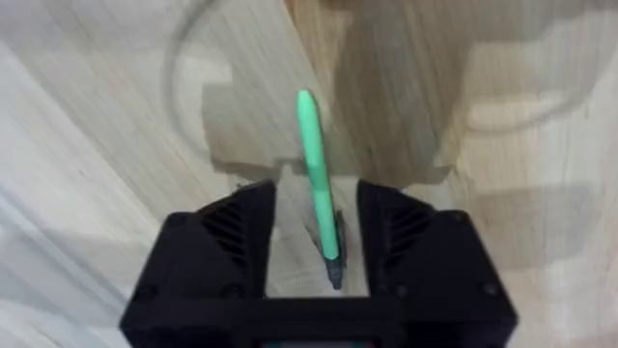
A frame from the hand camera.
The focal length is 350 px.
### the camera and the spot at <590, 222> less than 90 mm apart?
No.

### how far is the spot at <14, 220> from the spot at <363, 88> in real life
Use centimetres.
approx 25.4 cm

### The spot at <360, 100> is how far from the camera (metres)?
About 0.176 m from the camera.

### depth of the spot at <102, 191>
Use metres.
It's 0.224 m away.

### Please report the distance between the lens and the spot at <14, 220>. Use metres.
That's 0.245 m.

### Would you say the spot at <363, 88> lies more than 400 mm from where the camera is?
No.

